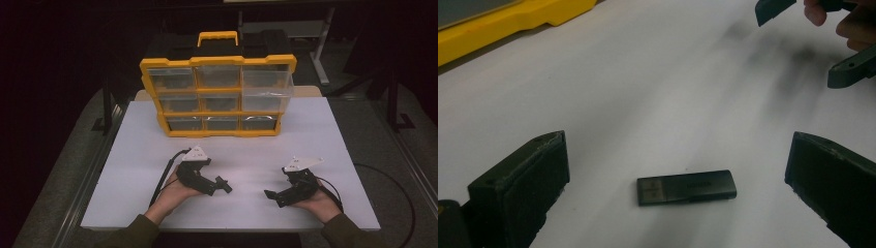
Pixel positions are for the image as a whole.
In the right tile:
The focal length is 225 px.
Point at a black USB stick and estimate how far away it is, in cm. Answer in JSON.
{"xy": [687, 187], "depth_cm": 13.9}
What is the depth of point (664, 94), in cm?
19.2
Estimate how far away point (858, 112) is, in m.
0.222
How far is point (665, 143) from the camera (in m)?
0.165
